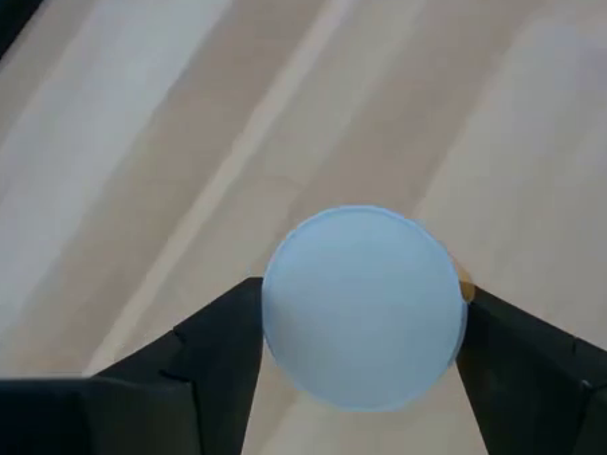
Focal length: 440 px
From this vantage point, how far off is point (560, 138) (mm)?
197 millimeters.

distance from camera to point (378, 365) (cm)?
9.1 centimeters.

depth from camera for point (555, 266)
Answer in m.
0.189 meters.

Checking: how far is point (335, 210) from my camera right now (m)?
0.097 meters.

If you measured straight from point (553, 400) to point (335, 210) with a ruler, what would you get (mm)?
55 millimeters.

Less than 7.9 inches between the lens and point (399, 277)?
Yep.

